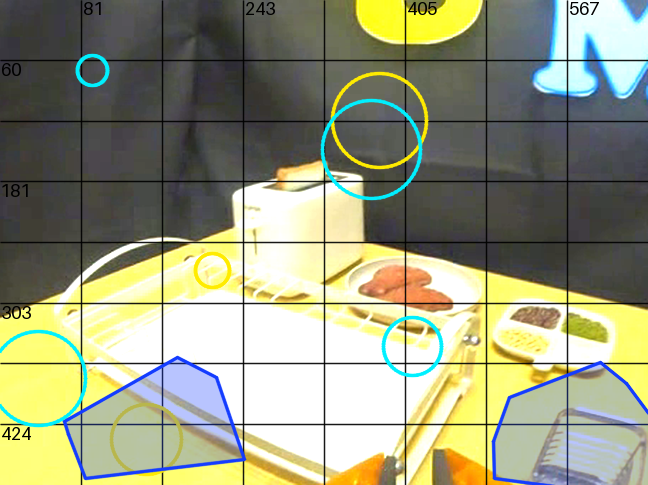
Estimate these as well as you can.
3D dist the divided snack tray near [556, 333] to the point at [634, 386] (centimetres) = 13.5
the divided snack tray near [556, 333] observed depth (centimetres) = 53.4
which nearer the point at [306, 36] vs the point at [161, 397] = point at [161, 397]
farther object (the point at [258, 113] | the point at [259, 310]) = point at [258, 113]
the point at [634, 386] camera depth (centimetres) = 42.2
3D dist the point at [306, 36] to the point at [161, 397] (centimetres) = 84.6
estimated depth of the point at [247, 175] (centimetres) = 111.1
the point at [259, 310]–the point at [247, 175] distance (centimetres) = 57.7
